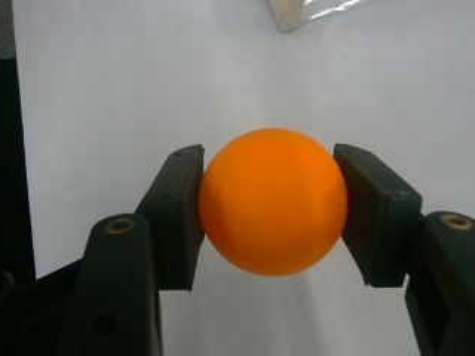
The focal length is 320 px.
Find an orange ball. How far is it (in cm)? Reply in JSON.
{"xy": [273, 189], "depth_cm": 8.7}
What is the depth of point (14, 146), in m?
0.30
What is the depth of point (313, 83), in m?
0.18
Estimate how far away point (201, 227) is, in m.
0.10
